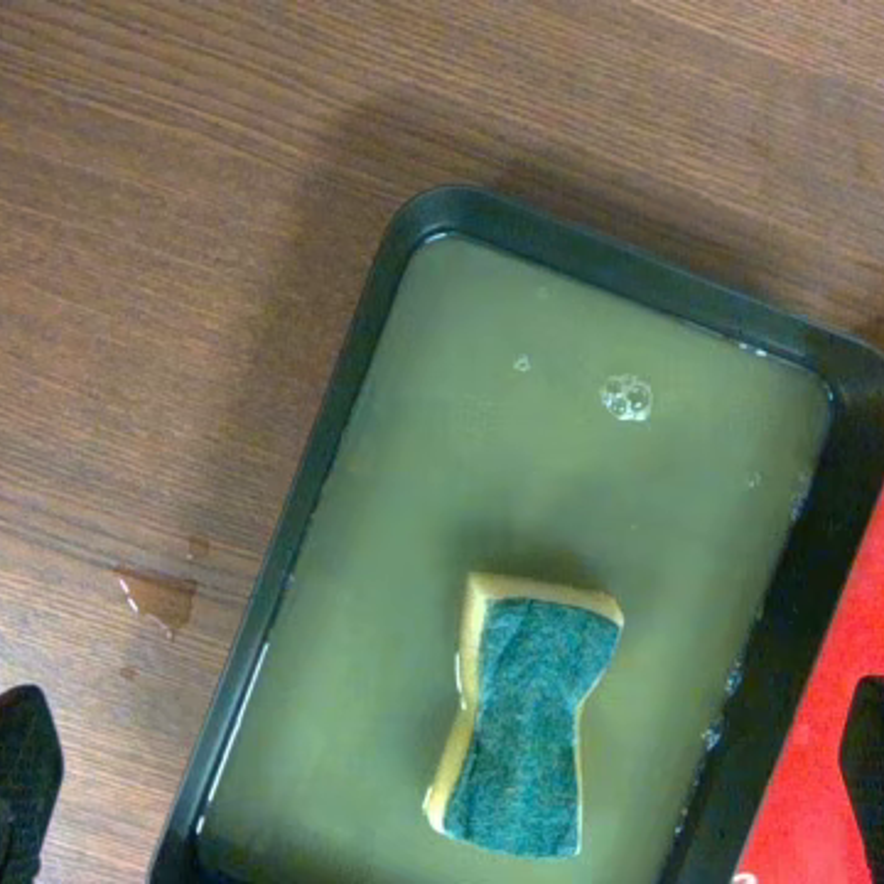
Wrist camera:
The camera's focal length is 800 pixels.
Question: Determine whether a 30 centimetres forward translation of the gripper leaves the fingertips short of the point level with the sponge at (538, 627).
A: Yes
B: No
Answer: B: No

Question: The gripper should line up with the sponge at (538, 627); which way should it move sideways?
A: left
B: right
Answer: B: right

